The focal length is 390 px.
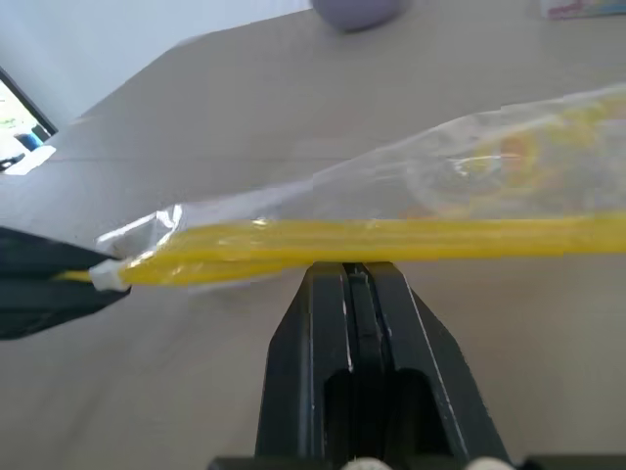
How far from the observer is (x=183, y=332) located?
0.678ft

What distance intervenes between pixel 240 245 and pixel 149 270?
0.082 feet

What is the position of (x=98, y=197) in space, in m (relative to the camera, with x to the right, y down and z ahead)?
(-0.213, -0.040, 0.387)

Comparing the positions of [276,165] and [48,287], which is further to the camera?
[276,165]

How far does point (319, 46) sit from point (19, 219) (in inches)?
15.79

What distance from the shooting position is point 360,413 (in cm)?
6.2

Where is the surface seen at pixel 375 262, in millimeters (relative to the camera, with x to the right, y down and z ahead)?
(14, 6, 84)

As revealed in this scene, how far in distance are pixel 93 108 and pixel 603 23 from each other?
72.0 cm

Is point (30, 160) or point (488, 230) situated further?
point (30, 160)

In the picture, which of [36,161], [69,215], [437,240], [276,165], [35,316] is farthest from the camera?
[36,161]

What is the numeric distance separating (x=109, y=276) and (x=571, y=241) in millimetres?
120

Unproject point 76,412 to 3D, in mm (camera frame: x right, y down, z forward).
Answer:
(-120, 91, 197)

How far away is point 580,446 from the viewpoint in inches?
4.50

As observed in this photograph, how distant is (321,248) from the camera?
9.0 centimetres

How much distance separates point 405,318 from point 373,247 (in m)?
0.025

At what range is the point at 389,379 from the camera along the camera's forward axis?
2.36 inches

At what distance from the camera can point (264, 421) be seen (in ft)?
0.180

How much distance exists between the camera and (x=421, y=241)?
88 millimetres

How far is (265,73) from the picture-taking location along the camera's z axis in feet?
1.540

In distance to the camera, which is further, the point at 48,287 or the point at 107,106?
the point at 107,106

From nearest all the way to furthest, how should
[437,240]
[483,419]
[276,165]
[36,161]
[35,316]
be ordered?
1. [483,419]
2. [437,240]
3. [35,316]
4. [276,165]
5. [36,161]

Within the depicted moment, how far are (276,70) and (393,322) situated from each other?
1.500 feet

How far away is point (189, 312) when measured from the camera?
21.4 cm
